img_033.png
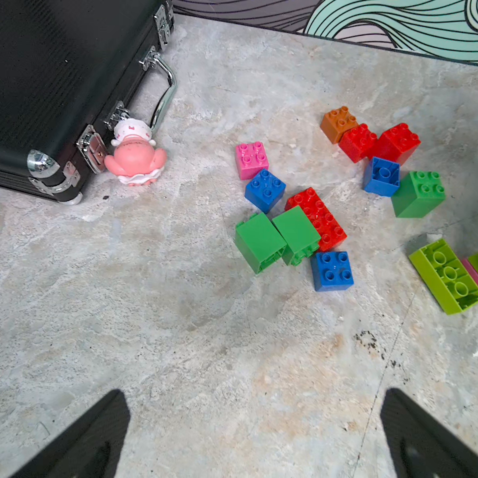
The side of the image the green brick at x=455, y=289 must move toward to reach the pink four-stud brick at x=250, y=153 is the left.
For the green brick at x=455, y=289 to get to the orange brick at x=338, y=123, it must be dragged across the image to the left.
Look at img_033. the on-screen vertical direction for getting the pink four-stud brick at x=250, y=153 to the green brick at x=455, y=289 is down
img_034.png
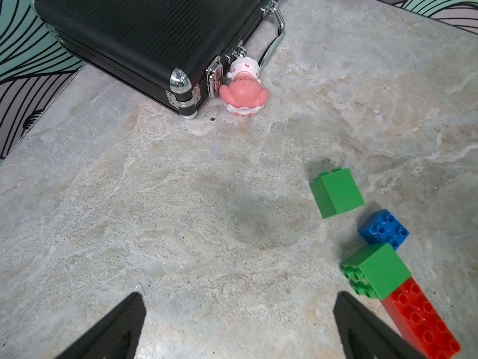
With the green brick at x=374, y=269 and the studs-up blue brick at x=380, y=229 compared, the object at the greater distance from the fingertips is the studs-up blue brick.
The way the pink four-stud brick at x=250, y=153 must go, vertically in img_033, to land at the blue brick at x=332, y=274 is down.
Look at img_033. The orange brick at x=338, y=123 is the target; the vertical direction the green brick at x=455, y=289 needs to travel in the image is up.
